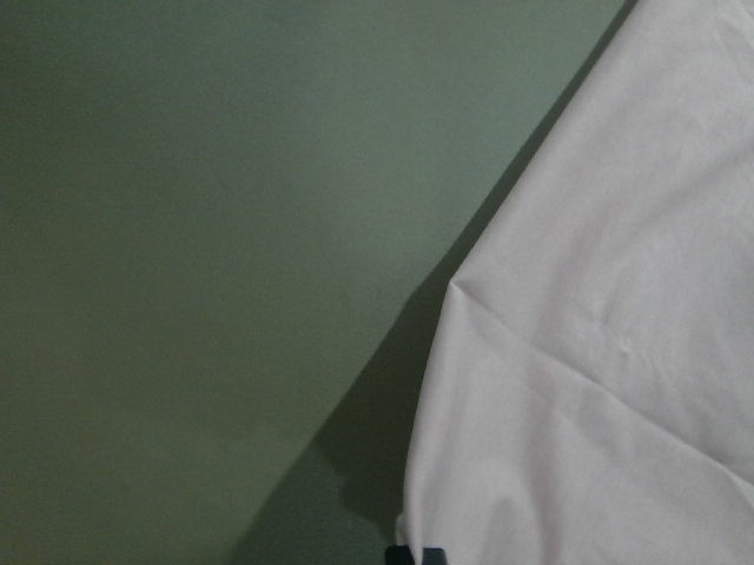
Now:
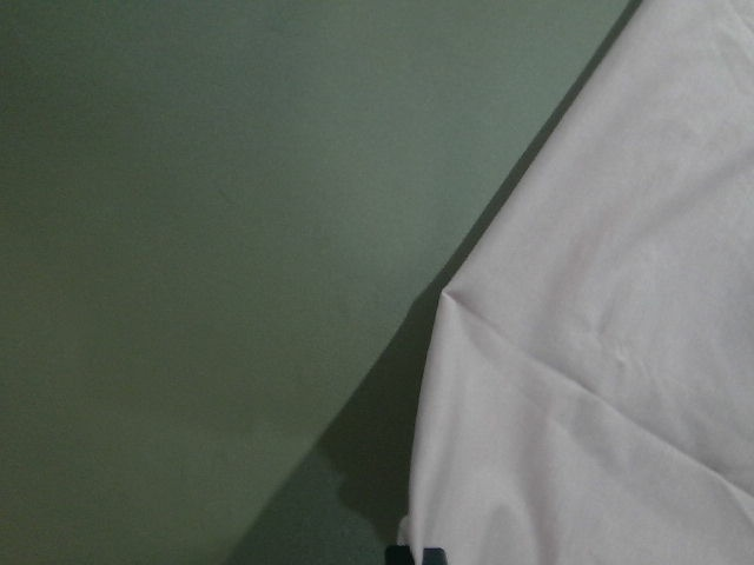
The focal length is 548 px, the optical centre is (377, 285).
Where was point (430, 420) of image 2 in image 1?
[433, 411]
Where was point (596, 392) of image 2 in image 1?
[600, 383]
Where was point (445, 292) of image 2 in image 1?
[453, 282]
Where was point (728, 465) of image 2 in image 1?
[732, 456]
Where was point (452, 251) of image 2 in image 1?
[455, 241]
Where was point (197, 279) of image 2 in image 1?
[198, 270]
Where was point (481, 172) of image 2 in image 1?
[483, 162]
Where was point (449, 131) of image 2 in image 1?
[451, 121]
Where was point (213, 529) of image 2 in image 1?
[216, 520]
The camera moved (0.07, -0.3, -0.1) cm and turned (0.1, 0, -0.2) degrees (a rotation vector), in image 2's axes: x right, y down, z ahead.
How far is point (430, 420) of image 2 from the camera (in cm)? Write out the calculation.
In image 1: (433, 411)
Lens distortion: small
With the camera's turn undone = (433, 411) rotated by (-0.1, 0, 0.2) degrees = (433, 412)
Shift in y = 412 - 420 = -8 px, too small to triangulate
Estimated depth ~ 19.3 cm
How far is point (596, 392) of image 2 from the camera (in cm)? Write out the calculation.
In image 1: (600, 383)
Lens distortion: small
With the camera's turn undone = (600, 383) rotated by (-0.1, 0, 0.2) degrees = (600, 385)
Shift in y = 385 - 392 = -7 px, too small to triangulate
Estimated depth ~ 21.1 cm
